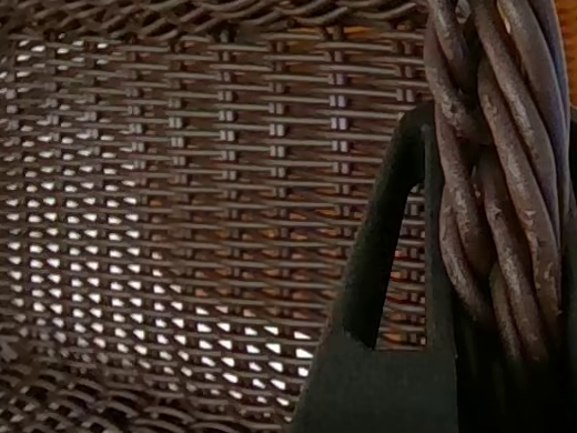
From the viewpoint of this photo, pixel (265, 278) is 10 inches away.
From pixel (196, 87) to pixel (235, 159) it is 1 inch.
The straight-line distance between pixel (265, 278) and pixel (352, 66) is 3 inches.
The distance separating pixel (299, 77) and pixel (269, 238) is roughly 2 inches.
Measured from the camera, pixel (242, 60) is 9 inches away.
